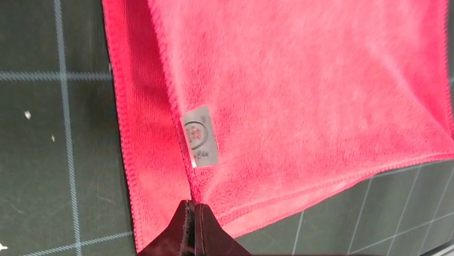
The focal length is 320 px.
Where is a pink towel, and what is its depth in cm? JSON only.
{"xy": [311, 78], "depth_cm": 23.0}
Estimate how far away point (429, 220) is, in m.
0.492
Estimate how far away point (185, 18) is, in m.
0.178
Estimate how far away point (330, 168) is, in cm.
25.2
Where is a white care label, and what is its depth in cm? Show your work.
Position in the image: (198, 128)
Opposite edges: (193, 110), (207, 165)
Size in the image = √((207 - 193)² + (165 - 110)²) = 57 px
Actual size ≈ 3.6 cm
Depth = focal length × actual size / size in the image = 320 × 3.6 / 57 = 20.2 cm
